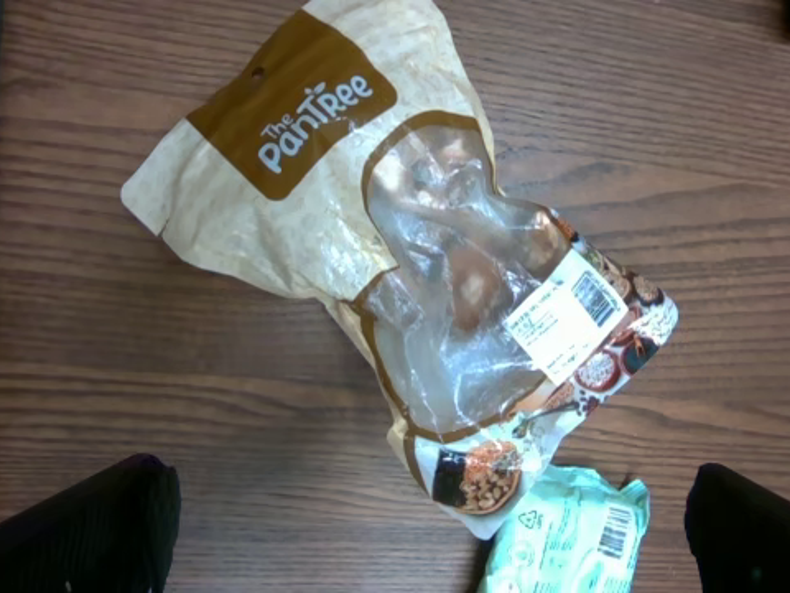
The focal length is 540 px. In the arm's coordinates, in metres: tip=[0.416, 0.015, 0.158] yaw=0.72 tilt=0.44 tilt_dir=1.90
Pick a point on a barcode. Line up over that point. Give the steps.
Barcode: pixel (616, 531)
Going straight down, the gripper lands at: (370, 363)
Error right in the picture: about 0.122 m
Error up in the picture: about -0.088 m
Picture right, in the arm's axes = (cos(yaw), sin(yaw)) = (cos(0.72), sin(0.72)) = (0.752, 0.659)
Picture up, in the arm's axes = (-sin(yaw), cos(yaw)) = (-0.659, 0.752)
Move = error right * picture right + error up * picture up = 0.122 * (0.752, 0.659) + (-0.088) * (-0.659, 0.752) = (0.150, 0.014) m
Goal = tip + move = (0.416, 0.015) + (0.150, 0.014) = (0.566, 0.029) m
Length of the move = sqrt(0.150^2 + 0.014^2) = 0.151 m
Lined up to begin with (within 0.02 m)? 0.151 >= 0.02, so no
